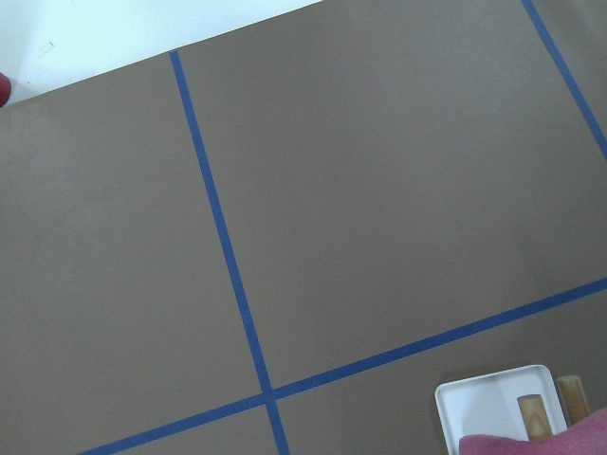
Estimate how far the spot at pixel 479,26 lies from the spot at pixel 184,342 in the physical scene. I need it in inches. Digits only. -> 18.3
Along the viewing direction, how far away is the spot at pixel 542,221, in inches? Digits only. -> 17.2
How much is the distance from the spot at pixel 542,221 to the spot at pixel 231,315, in inches? Digits only. -> 12.7
Tell me the distance between the camera and the spot at pixel 231,315. I need it in inches. Digits only. -> 17.2
How far from the spot at pixel 561,374 is the spot at pixel 296,320, in inches? Digits only. -> 9.8
Which is closest to the camera between the spot at pixel 561,374 and the spot at pixel 479,26? -> spot at pixel 561,374
